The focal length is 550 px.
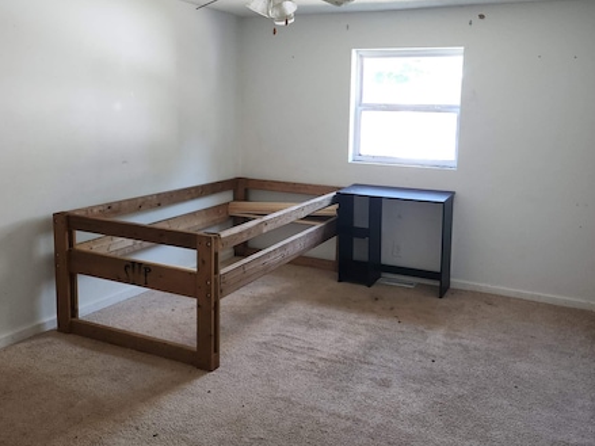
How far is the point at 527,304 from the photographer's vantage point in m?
4.36

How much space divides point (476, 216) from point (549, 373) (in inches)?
63.4

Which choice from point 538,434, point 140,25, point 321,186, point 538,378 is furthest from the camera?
point 321,186

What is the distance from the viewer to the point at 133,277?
130 inches

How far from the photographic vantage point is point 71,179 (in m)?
3.70

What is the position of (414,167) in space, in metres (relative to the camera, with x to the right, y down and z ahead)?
(1.01, -0.49, 4.78)

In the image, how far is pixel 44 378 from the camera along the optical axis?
9.97 feet

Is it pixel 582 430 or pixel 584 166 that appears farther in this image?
pixel 584 166

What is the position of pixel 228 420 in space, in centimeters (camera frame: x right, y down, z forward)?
(-33, 93, 270)

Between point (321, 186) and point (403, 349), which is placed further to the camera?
point (321, 186)

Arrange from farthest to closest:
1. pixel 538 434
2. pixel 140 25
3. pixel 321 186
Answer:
1. pixel 321 186
2. pixel 140 25
3. pixel 538 434

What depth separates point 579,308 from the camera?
428 cm

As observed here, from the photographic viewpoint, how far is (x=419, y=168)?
4.76 m

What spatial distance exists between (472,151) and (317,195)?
142cm

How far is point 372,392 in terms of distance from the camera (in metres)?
3.00

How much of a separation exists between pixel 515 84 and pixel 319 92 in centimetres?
168

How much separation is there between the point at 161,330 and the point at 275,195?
2.06 meters

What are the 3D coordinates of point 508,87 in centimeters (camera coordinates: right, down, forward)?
(166, -106, 428)

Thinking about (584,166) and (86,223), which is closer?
(86,223)

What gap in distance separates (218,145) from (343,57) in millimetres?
1409

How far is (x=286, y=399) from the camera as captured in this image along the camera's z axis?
2.91 meters

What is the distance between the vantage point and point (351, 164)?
16.4ft

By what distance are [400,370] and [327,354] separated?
0.45 meters
